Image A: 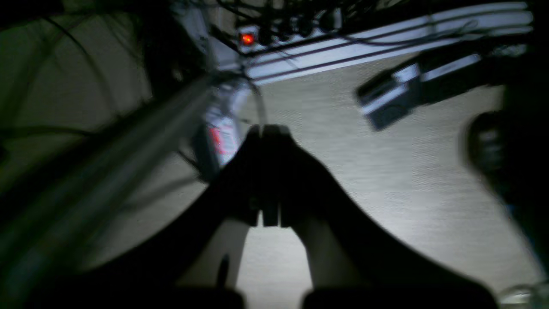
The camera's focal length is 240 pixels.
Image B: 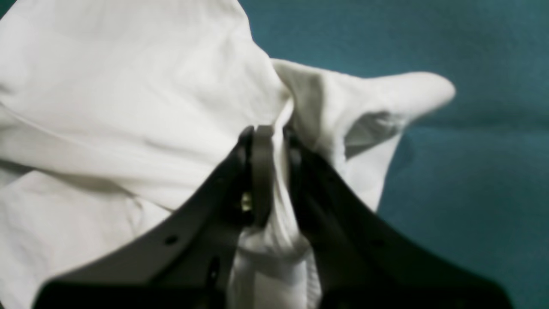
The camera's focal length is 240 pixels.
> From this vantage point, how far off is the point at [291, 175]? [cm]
Approx. 9.7 cm.
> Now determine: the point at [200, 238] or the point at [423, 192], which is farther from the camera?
The point at [423, 192].
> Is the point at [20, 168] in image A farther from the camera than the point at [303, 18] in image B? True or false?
True.
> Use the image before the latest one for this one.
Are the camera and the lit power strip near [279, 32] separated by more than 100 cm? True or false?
False.
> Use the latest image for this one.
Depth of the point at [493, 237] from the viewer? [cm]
Approx. 10.7 cm.
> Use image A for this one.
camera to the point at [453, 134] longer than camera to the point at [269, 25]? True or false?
True.
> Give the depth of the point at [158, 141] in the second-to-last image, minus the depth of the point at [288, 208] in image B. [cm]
18.0 cm.
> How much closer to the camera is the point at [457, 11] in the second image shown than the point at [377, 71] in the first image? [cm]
42.9 cm.
